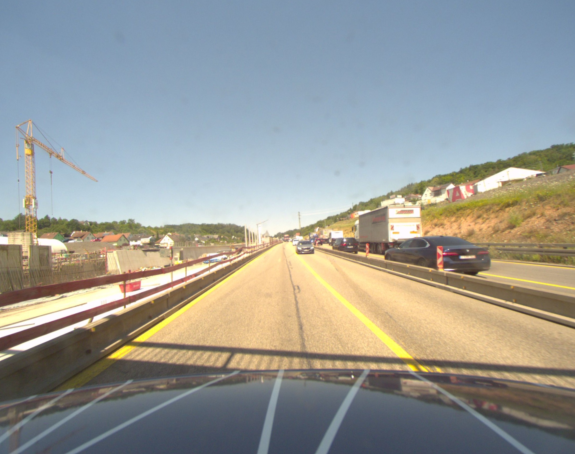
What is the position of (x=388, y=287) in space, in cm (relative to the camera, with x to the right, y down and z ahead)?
(332, 199, 827)

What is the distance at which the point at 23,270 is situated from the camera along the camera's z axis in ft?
89.6

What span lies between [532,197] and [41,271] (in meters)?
50.7

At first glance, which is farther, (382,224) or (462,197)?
(462,197)

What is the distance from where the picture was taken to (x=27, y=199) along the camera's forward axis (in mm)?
43252

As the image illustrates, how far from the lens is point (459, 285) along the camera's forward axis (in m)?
6.36

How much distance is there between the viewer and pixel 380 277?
10260 mm

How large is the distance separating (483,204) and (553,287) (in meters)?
22.6

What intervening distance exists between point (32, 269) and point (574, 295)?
43101mm

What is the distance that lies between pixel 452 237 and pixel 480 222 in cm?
260

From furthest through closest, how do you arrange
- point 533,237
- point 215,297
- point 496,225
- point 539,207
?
point 496,225 > point 539,207 > point 533,237 > point 215,297

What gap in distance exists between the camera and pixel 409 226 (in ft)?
63.0

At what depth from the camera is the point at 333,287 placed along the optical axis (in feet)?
28.1

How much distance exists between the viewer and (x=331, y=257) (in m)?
21.3

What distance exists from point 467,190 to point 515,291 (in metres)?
45.8

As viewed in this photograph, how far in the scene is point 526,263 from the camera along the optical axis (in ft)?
40.8

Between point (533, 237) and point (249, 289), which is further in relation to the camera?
point (533, 237)

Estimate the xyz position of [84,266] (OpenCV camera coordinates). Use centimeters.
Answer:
(-3132, 608, 3777)

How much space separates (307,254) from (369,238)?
252 inches

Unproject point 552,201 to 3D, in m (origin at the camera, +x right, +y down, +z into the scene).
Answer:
(19.00, -1.75, 18.71)

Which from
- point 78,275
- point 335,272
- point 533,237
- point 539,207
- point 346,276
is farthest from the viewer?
point 78,275

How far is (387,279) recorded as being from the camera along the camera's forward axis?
977 cm

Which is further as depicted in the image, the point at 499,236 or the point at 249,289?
the point at 499,236
